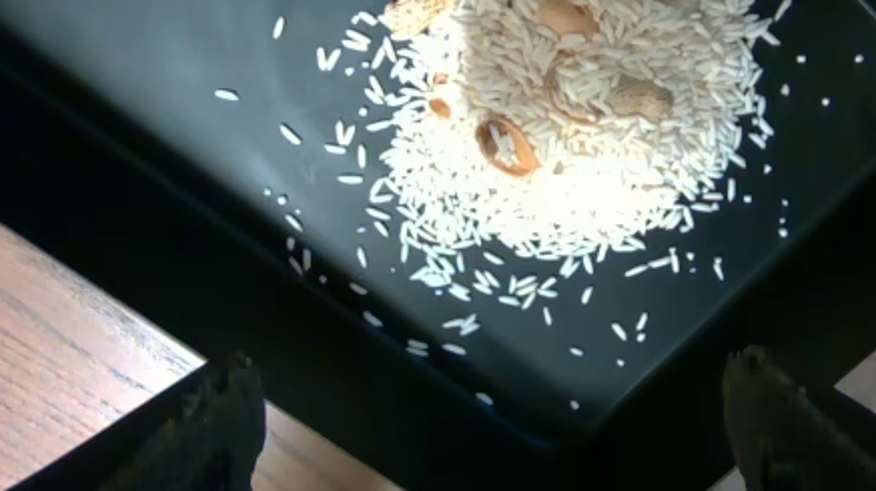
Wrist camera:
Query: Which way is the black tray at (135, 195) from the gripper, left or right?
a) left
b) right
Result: a
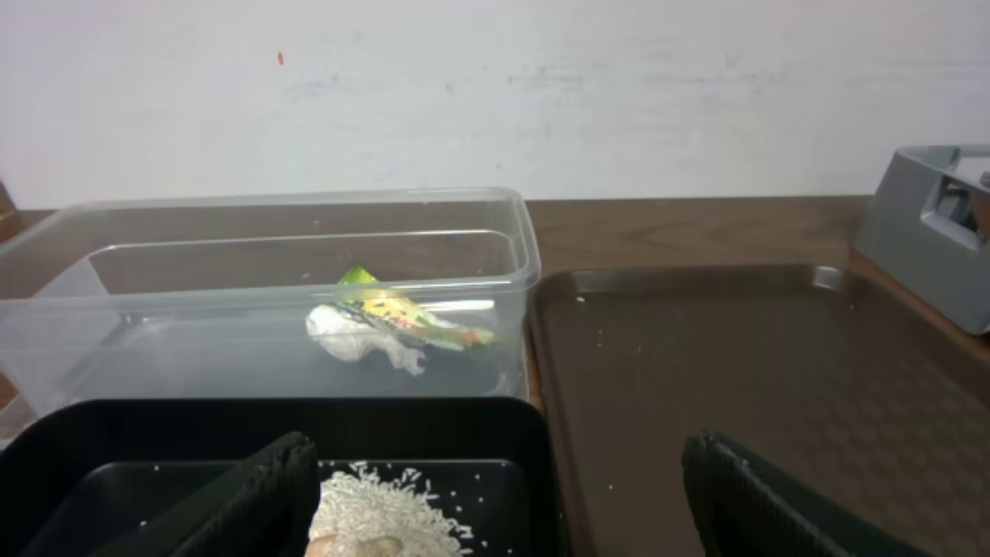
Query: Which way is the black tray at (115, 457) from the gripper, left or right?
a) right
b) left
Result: b
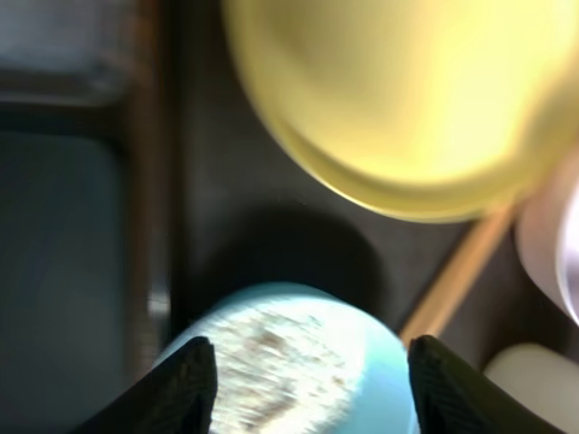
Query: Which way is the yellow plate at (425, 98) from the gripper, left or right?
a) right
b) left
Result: a
